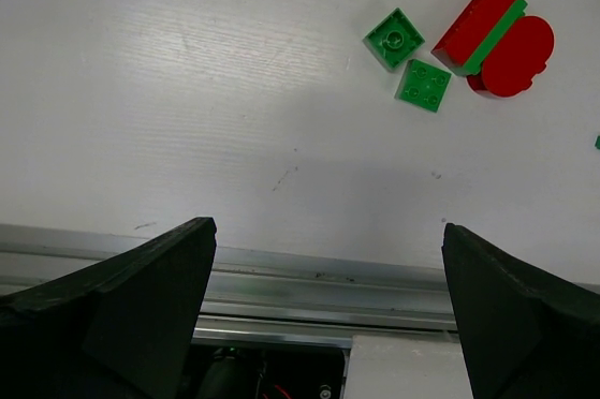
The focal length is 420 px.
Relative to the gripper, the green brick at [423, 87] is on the right.
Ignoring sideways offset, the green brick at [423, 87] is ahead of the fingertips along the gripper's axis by 0.177 m.
